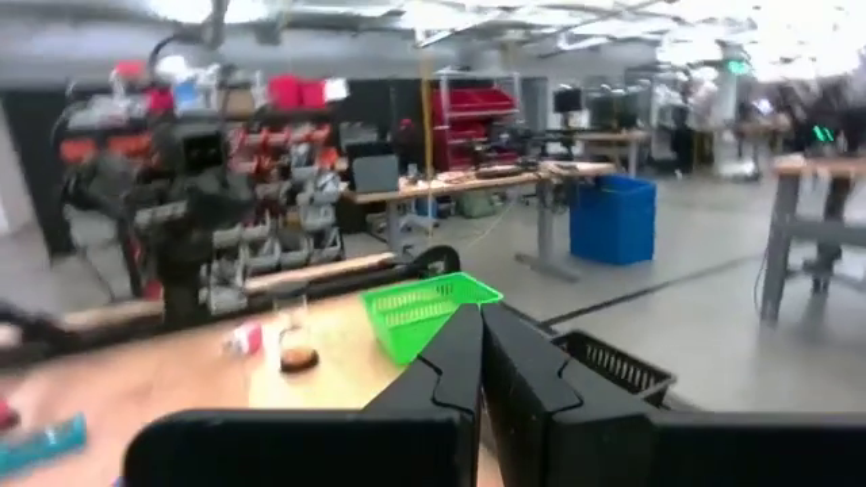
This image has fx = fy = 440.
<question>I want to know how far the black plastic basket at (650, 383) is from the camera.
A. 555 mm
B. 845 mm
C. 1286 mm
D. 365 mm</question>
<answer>D</answer>
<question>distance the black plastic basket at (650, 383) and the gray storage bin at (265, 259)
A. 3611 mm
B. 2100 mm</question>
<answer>B</answer>
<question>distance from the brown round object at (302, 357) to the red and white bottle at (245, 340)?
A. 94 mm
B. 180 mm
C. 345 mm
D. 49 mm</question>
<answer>A</answer>
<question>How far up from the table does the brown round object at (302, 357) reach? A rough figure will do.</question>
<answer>19 mm</answer>
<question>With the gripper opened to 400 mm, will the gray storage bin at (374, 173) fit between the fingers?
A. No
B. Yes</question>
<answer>B</answer>
